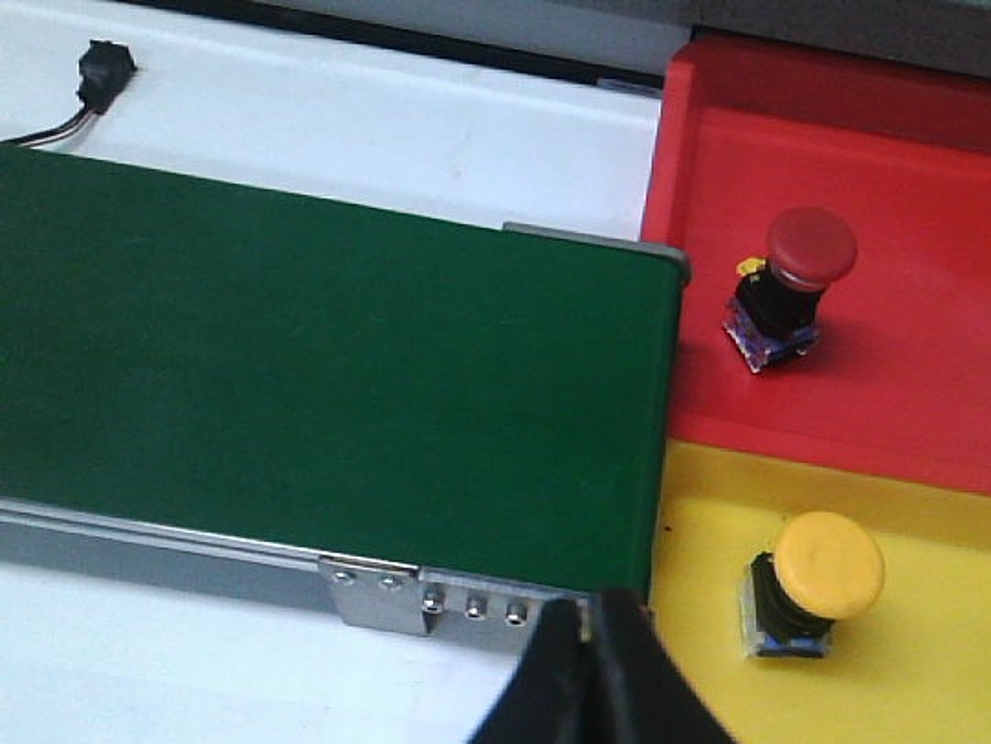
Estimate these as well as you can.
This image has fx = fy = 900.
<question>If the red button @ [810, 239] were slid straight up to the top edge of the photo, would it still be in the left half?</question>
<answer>no</answer>
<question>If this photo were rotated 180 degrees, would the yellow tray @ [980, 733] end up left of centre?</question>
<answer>yes</answer>
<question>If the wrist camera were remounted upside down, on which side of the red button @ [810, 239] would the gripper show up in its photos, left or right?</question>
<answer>right</answer>
